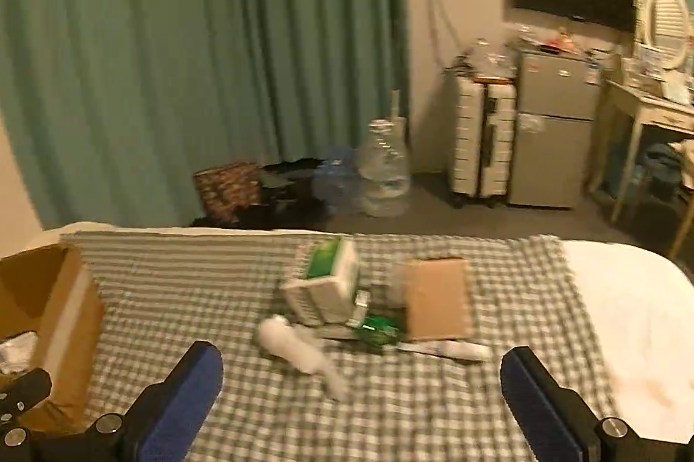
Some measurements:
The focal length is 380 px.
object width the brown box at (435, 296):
76 millimeters
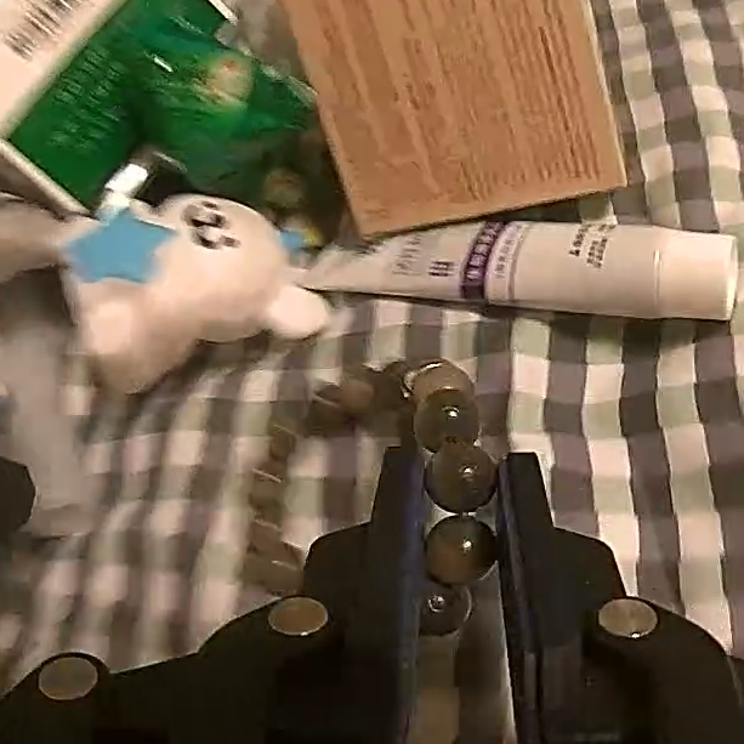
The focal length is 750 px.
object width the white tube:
20 millimeters
